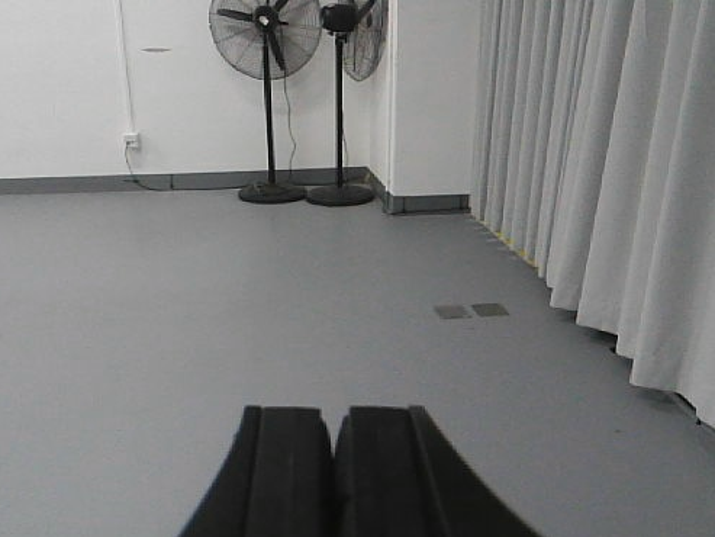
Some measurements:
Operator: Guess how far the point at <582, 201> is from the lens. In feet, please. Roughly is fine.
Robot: 8 feet
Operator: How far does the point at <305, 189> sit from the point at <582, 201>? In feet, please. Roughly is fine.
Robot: 7 feet
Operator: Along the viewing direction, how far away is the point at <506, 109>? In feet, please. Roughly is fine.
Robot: 10 feet
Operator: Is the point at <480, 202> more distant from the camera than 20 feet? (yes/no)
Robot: no
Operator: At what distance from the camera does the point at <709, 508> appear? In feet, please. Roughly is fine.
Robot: 5 feet
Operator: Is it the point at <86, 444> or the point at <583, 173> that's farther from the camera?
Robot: the point at <583, 173>
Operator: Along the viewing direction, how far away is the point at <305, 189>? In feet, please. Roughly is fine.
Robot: 14 feet
